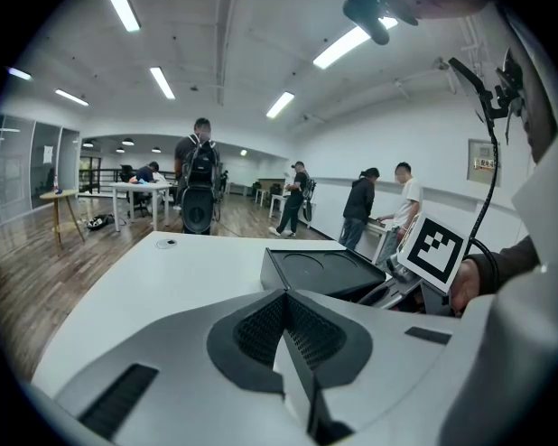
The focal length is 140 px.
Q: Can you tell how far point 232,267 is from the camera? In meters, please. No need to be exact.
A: 0.33 meters
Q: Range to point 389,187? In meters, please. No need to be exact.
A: 1.91 meters
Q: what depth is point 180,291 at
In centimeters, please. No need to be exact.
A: 21 centimeters
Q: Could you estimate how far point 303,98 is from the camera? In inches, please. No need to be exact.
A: 102 inches
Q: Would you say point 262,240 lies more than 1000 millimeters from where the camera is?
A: nope
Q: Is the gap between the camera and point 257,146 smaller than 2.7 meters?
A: nope
